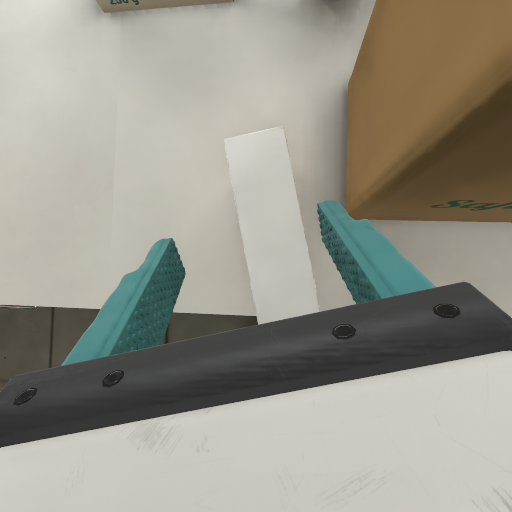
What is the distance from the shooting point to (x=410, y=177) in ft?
0.549

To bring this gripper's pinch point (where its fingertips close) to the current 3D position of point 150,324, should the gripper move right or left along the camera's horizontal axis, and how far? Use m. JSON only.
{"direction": "left", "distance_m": 0.038}

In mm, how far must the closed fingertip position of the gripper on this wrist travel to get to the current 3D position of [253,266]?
53

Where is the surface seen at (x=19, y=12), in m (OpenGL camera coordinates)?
(-0.259, 0.266, -0.360)

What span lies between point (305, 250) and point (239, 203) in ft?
0.191

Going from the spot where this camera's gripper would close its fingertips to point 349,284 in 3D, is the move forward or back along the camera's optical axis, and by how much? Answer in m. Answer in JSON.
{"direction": "back", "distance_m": 0.052}

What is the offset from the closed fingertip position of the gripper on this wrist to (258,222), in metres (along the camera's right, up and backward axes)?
(0.006, 0.015, -0.051)

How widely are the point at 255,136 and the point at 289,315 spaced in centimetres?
13.1

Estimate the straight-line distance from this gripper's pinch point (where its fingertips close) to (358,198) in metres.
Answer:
0.115

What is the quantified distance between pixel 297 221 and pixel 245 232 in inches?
1.49

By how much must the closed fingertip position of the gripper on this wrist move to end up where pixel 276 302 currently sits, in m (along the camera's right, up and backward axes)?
(0.019, -0.042, -0.048)

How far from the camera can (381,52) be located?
205 mm

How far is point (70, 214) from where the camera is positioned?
1.137 feet

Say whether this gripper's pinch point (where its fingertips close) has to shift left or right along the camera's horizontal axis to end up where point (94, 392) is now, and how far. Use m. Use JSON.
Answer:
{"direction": "left", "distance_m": 0.030}

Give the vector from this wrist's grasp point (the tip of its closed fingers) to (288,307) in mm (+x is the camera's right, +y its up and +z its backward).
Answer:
(27, -45, -47)

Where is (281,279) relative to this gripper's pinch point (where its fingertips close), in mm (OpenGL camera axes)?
(22, -26, -48)

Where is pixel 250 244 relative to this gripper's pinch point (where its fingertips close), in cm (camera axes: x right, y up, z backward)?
(0.0, -0.1, -5.1)

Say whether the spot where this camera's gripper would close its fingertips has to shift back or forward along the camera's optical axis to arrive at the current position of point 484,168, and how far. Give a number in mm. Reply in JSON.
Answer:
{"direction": "back", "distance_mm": 33}

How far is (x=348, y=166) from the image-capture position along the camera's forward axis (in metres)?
0.307

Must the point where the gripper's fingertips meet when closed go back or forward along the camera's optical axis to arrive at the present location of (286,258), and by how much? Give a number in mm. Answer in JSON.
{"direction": "forward", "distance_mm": 48}
